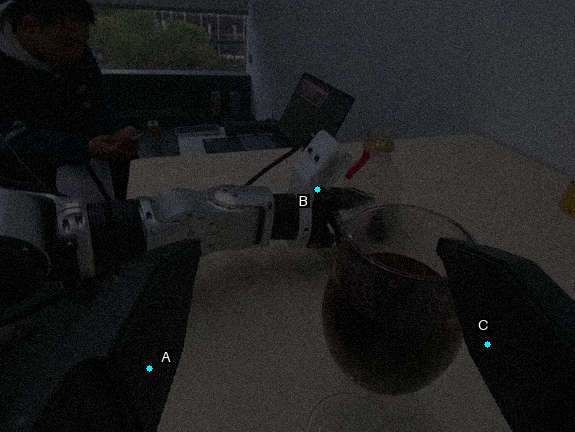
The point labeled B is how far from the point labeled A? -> about 302 millimeters
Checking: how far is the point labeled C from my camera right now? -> about 81 millimeters
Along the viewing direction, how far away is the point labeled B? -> about 358 millimeters
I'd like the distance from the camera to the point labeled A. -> about 68 millimeters
